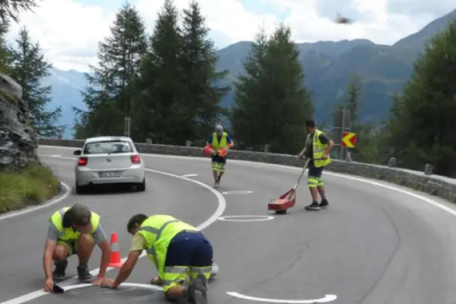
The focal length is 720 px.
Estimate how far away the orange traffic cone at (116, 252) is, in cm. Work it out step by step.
Endpoints: (115, 232), (113, 267)
Physical size ≈ 39.0 cm
Size in the image = √((115 − 113)² + (267 − 232)²) = 35 px
Distance = focal length × physical size / size in the image = 720 × 39.0 / 35 = 802.3 cm
